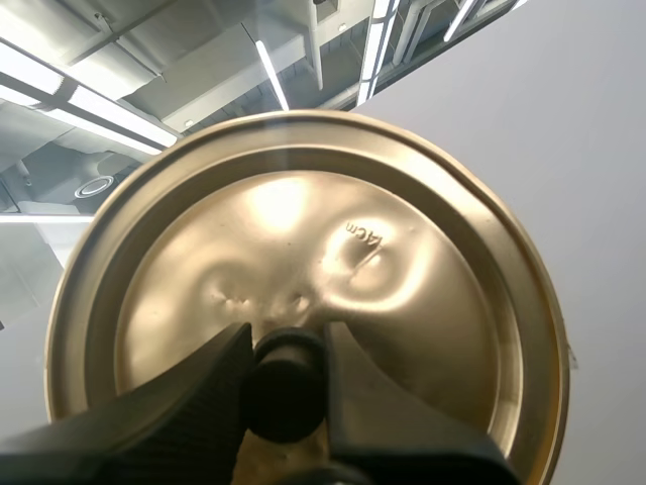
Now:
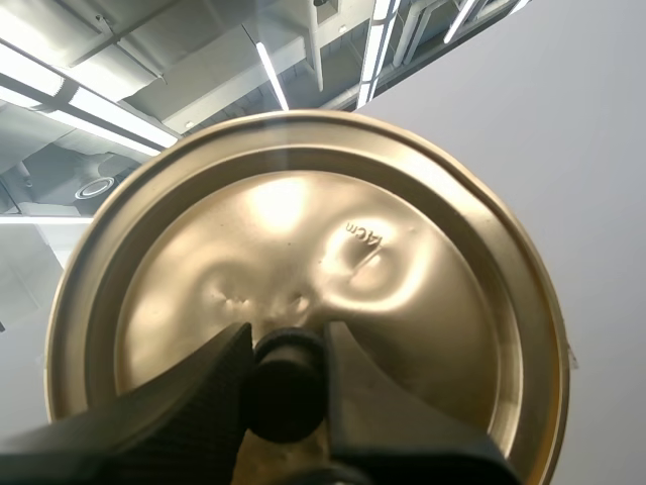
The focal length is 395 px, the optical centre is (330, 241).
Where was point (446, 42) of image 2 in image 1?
[446, 41]
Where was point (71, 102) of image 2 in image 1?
[70, 101]
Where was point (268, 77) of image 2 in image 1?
[268, 75]
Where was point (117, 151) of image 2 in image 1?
[117, 149]
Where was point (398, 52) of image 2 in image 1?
[397, 50]
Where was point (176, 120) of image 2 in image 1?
[175, 119]
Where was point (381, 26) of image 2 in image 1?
[380, 24]
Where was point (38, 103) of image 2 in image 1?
[37, 102]
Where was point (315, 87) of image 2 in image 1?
[315, 86]
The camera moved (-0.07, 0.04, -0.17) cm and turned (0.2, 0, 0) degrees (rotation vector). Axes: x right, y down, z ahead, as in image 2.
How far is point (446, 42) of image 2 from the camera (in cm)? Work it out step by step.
Match in image 1: (446, 41)
Lens distortion: small
Corrected for the turn = (446, 41) rotated by (-0.2, 0, 0) degrees = (446, 43)
Shift in y = 43 − 42 = 1 px, too small to triangulate
Depth ≈ 388.0 cm
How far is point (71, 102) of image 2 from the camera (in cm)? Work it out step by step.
Match in image 1: (70, 101)
Lens distortion: small
Corrected for the turn = (70, 101) rotated by (-0.2, 0, 0) degrees = (70, 103)
Shift in x = 70 − 71 = -1 px, too small to triangulate
Depth ≈ 182.8 cm
